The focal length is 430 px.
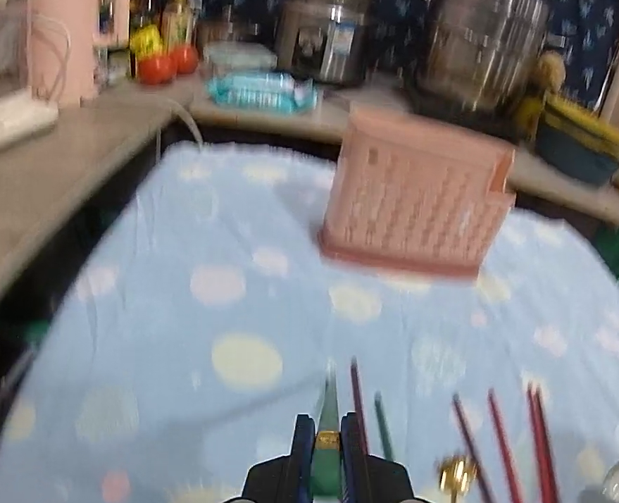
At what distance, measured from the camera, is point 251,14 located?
1.17 metres

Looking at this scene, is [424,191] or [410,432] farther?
[424,191]

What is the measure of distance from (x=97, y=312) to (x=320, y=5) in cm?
85.2

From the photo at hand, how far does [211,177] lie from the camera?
533 mm

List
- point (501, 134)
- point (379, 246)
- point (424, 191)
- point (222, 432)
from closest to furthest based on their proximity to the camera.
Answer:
point (222, 432), point (424, 191), point (379, 246), point (501, 134)

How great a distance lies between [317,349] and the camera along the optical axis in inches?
13.20

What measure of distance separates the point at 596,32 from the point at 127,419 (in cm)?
144.7

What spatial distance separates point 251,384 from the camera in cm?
29.7

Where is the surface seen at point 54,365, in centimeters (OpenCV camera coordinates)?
(-19.2, 7.8, 27.5)

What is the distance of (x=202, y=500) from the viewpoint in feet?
0.72

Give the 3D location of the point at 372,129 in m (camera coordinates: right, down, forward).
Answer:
(0.054, -0.107, 0.365)

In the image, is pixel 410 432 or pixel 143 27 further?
pixel 143 27

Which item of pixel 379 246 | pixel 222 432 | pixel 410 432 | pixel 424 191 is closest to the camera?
pixel 222 432

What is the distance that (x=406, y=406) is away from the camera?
0.30 m

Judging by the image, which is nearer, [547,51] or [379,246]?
[379,246]

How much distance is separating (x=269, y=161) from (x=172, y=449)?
0.45 meters

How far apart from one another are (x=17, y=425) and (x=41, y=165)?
322 mm

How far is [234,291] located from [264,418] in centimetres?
12.7

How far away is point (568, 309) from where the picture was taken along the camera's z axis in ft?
1.50

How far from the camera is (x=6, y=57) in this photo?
1.748 ft

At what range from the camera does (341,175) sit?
0.40 metres

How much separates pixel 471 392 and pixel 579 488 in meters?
0.13

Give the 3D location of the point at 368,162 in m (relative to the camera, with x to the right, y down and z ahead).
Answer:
(0.052, -0.081, 0.382)
